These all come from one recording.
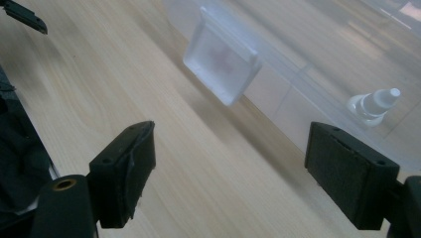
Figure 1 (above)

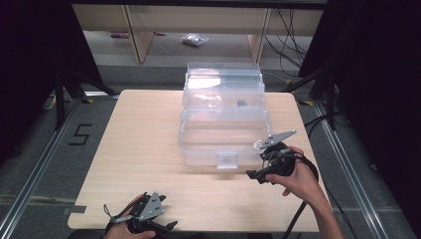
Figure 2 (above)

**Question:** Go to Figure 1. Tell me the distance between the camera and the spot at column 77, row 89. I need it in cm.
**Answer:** About 27.0 centimetres.

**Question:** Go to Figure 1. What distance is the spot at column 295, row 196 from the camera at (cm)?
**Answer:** 21.1 centimetres.

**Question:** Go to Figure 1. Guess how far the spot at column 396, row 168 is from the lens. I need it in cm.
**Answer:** I'd say 6.4 centimetres.

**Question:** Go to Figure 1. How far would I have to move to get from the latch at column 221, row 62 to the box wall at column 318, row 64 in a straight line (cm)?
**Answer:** My estimate is 13.8 centimetres.

